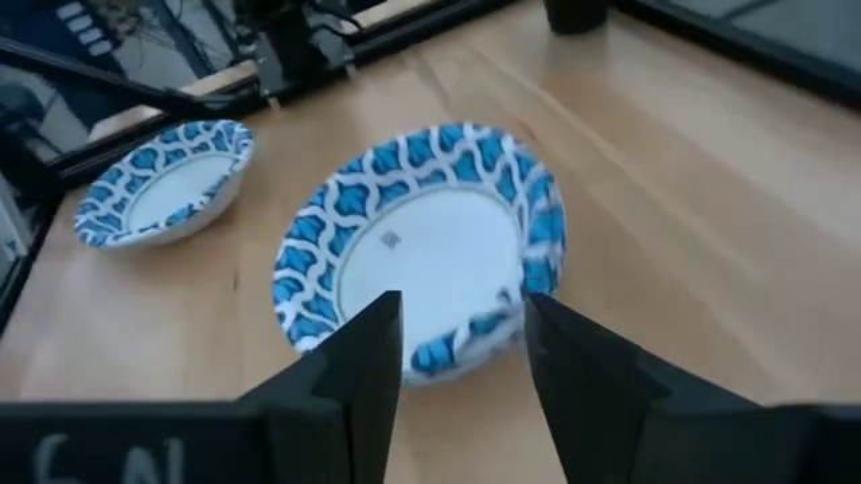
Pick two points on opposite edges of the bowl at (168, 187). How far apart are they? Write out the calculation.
Actual span ~ 18.8 cm
Opposite edges: (81, 241), (252, 137)
Span in the image = sqrt((252 - 81)**2 + (241 - 137)**2) = 200 px
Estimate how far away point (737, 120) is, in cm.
34.2
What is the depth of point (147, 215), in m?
0.466
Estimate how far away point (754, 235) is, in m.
0.272
